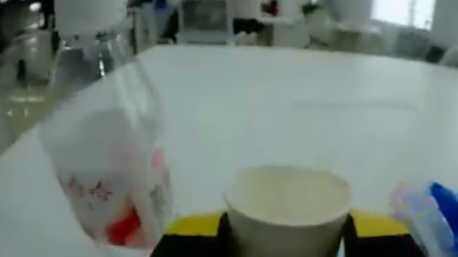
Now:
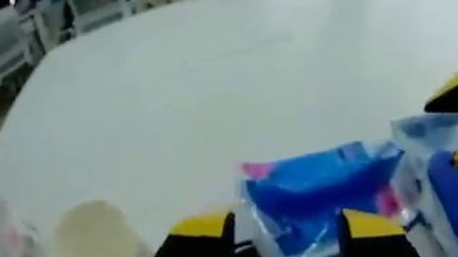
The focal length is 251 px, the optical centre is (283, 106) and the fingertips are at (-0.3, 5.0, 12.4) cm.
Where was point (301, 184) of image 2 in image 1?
out of view
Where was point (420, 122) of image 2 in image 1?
out of view
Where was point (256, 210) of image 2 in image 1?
[438, 213]
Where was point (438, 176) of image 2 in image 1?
out of view
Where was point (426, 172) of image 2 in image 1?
out of view
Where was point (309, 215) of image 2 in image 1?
out of view
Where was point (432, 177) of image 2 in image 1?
out of view
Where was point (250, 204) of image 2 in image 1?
[433, 207]
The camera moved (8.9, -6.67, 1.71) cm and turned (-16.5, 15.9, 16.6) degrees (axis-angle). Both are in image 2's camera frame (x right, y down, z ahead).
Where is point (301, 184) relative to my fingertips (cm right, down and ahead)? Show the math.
Match in image 1: out of view, so can't triangulate
Depth ~ 16.8 cm
Right of the camera ~ 1.3 cm
Down from the camera ~ 5.4 cm
From the fingertips = (right, down, depth) - fingertips = (1.3, 5.4, 16.8) - (-0.3, 5.0, 12.4) = (1.6, 0.4, 4.4) cm
Between the fingers? no
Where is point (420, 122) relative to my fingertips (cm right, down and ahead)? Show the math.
Match in image 1: out of view, so can't triangulate
Depth ~ 25.2 cm
Right of the camera ~ 15.4 cm
Down from the camera ~ 1.7 cm
From the fingertips = (right, down, depth) - fingertips = (15.4, 1.7, 25.2) - (-0.3, 5.0, 12.4) = (15.7, -3.3, 12.8) cm
Between the fingers? no
